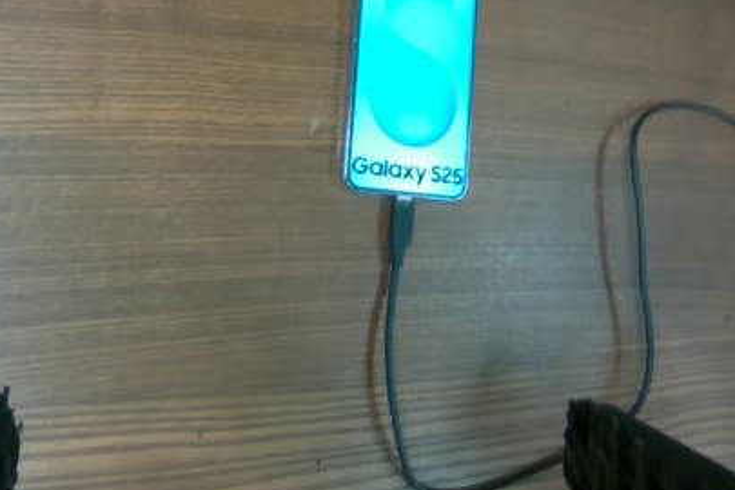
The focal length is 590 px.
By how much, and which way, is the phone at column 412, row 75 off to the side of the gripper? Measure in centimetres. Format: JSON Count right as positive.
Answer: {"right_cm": 5.8}
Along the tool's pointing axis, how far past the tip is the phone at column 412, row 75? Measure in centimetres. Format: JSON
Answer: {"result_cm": 24.2}
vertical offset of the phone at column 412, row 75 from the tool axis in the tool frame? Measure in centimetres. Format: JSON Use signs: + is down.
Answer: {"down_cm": -0.5}
